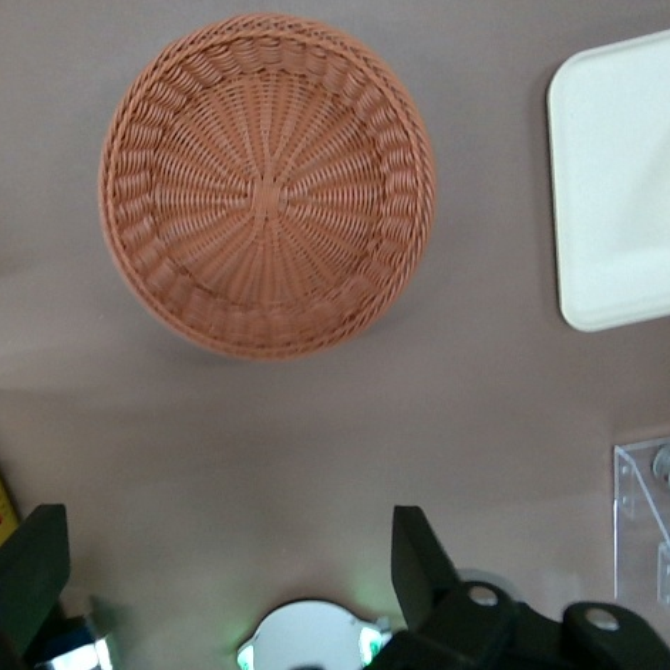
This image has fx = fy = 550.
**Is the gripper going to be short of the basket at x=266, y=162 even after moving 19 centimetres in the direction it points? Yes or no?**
yes

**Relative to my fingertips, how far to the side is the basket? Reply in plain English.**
The horizontal offset in the image from the tool tip to the basket is 0.6 centimetres right.

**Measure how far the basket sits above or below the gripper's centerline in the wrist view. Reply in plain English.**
Relative to where the jaws point in the wrist view, the basket is 15.4 centimetres up.

